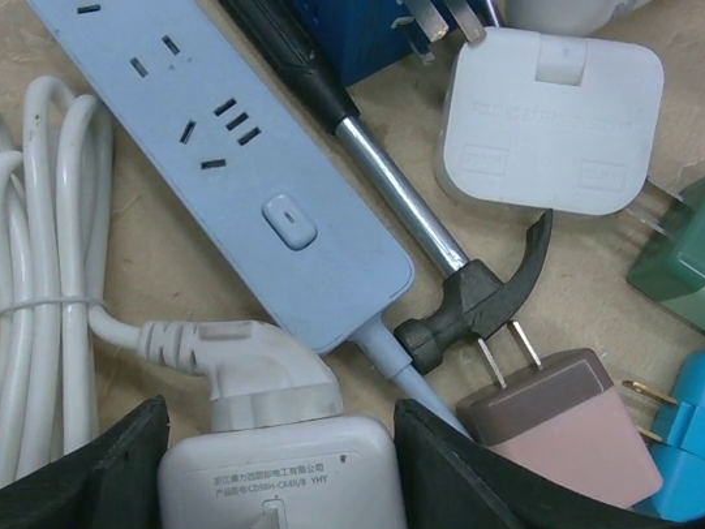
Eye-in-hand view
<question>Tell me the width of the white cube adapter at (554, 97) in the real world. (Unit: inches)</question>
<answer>around 2.5 in</answer>
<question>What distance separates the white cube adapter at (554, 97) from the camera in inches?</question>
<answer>around 6.9 in</answer>
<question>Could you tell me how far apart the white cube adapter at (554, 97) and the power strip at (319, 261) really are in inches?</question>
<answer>around 3.6 in</answer>
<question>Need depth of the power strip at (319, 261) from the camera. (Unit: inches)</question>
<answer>around 6.6 in</answer>
